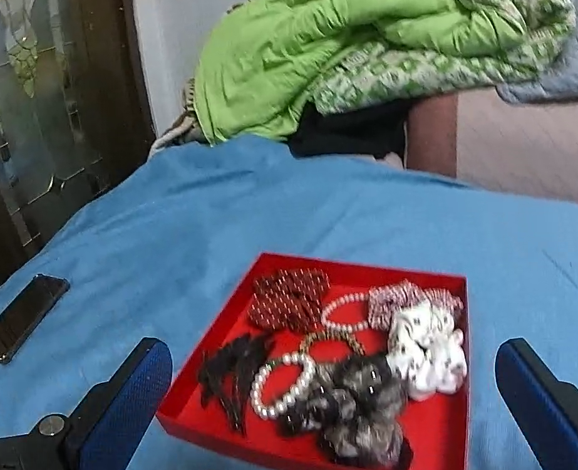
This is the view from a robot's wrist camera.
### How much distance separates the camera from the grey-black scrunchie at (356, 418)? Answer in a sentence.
From where the picture was taken, the grey-black scrunchie at (356, 418) is about 250 mm away.

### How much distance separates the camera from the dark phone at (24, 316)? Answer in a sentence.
From where the picture was taken, the dark phone at (24, 316) is about 417 mm away.

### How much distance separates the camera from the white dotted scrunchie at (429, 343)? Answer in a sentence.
From where the picture was taken, the white dotted scrunchie at (429, 343) is about 297 mm away.

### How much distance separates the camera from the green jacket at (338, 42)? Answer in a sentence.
From where the picture was taken, the green jacket at (338, 42) is about 720 mm away.

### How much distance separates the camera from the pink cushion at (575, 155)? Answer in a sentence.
From where the picture was taken, the pink cushion at (575, 155) is about 541 mm away.

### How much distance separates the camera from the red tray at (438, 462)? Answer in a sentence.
From where the picture was taken, the red tray at (438, 462) is about 238 mm away.

